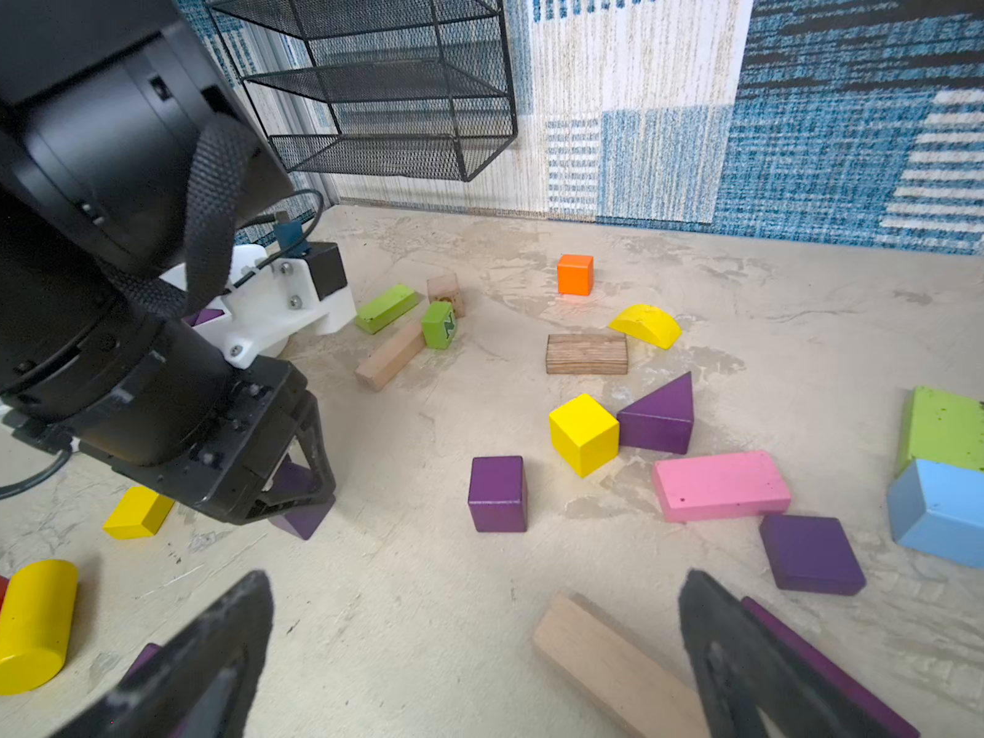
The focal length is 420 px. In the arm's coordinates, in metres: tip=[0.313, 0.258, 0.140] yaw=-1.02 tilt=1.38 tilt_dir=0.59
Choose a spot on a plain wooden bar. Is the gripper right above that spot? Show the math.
Plain wooden bar: at (601, 665)
Spot straight below the gripper: below the picture
Error right in the picture ≈ 0.033 m
Error up in the picture ≈ 0.023 m
Picture right, in the arm's axes = (cos(yaw), sin(yaw)) = (cos(-1.02), sin(-1.02)) = (0.523, -0.852)
Picture up, in the arm's axes = (-sin(yaw), cos(yaw)) = (0.852, 0.523)
Move = error right · picture right + error up · picture up = 0.033 · (0.523, -0.852) + 0.023 · (0.852, 0.523) = (0.037, -0.016) m
Target = tip + move = (0.313, 0.258) + (0.037, -0.016) = (0.350, 0.242) m
Distance to move = √(0.037² + (-0.016)²) = 0.040 m
Lined up (within 0.02 m)? 0.040 ≥ 0.02, so no
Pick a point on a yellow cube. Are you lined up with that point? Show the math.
Yellow cube: at (583, 435)
Spot straight below the gripper: below the picture
Error right in the picture ≈ 0.045 m
Error up in the picture ≈ 0.125 m
Picture right, in the arm's axes = (cos(yaw), sin(yaw)) = (cos(-1.02), sin(-1.02)) = (0.523, -0.852)
Picture up, in the arm's axes = (-sin(yaw), cos(yaw)) = (0.852, 0.523)
Move = error right · picture right + error up · picture up = 0.045 · (0.523, -0.852) + 0.125 · (0.852, 0.523) = (0.130, 0.027) m
Target = tip + move = (0.313, 0.258) + (0.130, 0.027) = (0.443, 0.285) m
Distance to move = √(0.130² + 0.027²) = 0.133 m
Lined up (within 0.02 m)? 0.133 ≥ 0.02, so no
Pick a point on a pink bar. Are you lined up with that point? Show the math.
Pink bar: at (722, 485)
Spot straight below the gripper: below the picture
Error right in the picture ≈ 0.113 m
Error up in the picture ≈ 0.096 m
Picture right, in the arm's axes = (cos(yaw), sin(yaw)) = (cos(-1.02), sin(-1.02)) = (0.523, -0.852)
Picture up, in the arm's axes = (-sin(yaw), cos(yaw)) = (0.852, 0.523)
Move = error right · picture right + error up · picture up = 0.113 · (0.523, -0.852) + 0.096 · (0.852, 0.523) = (0.141, -0.046) m
Target = tip + move = (0.313, 0.258) + (0.141, -0.046) = (0.454, 0.212) m
Distance to move = √(0.141² + (-0.046)²) = 0.148 m
Lined up (within 0.02 m)? 0.148 ≥ 0.02, so no
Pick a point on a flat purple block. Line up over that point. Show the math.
Flat purple block: at (809, 553)
Spot straight below the gripper: below the picture
Error right in the picture ≈ 0.136 m
Error up in the picture ≈ 0.059 m
Picture right, in the arm's axes = (cos(yaw), sin(yaw)) = (cos(-1.02), sin(-1.02)) = (0.523, -0.852)
Picture up, in the arm's axes = (-sin(yaw), cos(yaw)) = (0.852, 0.523)
Move = error right · picture right + error up · picture up = 0.136 · (0.523, -0.852) + 0.059 · (0.852, 0.523) = (0.121, -0.085) m
Target = tip + move = (0.313, 0.258) + (0.121, -0.085) = (0.434, 0.173) m
Distance to move = √(0.121² + (-0.085)²) = 0.148 m
Lined up before moving (within 0.02 m)? 0.148 ≥ 0.02, so no
